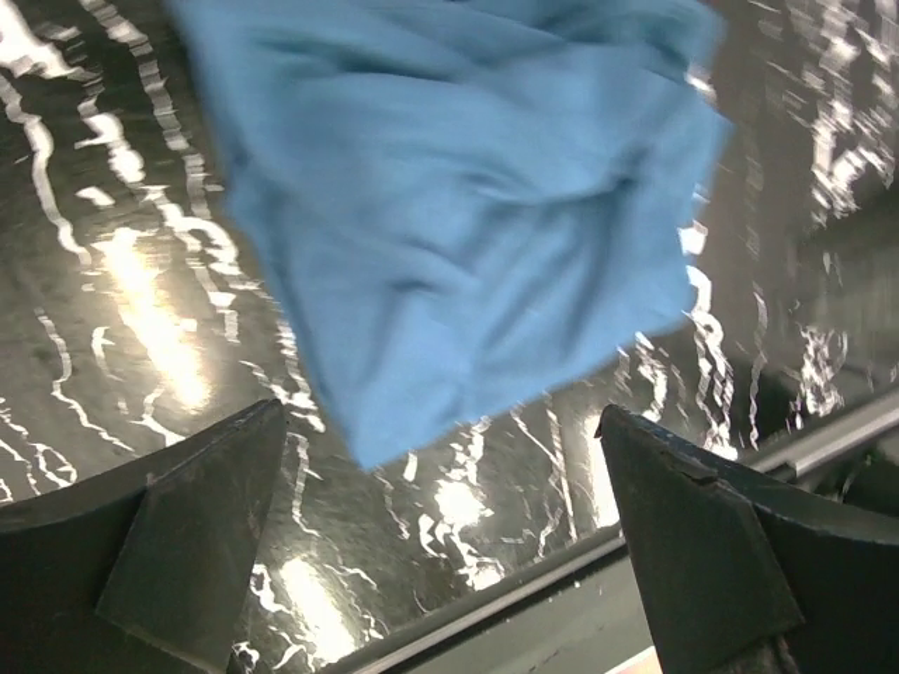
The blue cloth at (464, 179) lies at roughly 0.240 metres from the camera.
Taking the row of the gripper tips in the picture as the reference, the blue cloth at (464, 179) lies above it.
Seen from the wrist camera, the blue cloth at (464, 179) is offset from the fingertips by 0.007 metres right.
